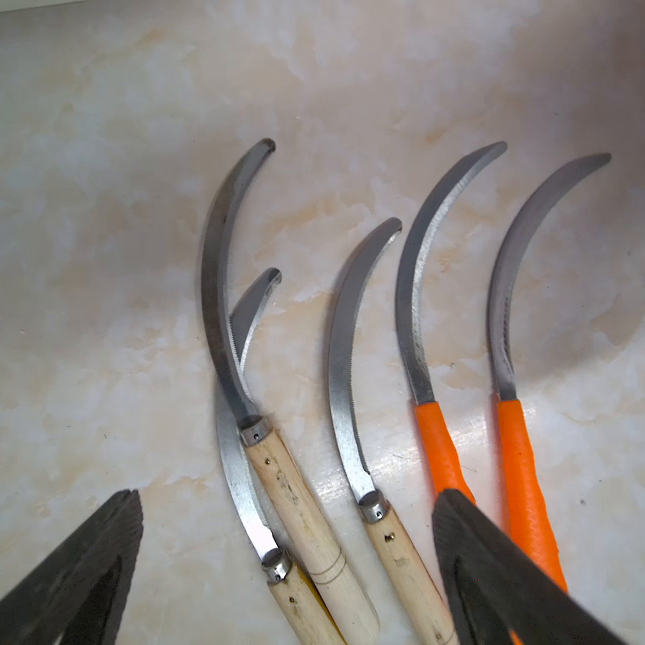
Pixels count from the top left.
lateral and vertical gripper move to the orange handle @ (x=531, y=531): 15.2 centimeters right, 12.6 centimeters down
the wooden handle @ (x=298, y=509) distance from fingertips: 11.9 centimeters
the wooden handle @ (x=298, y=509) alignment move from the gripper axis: 0.9 centimeters right, 9.6 centimeters down
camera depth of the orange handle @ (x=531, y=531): 22.1 centimeters
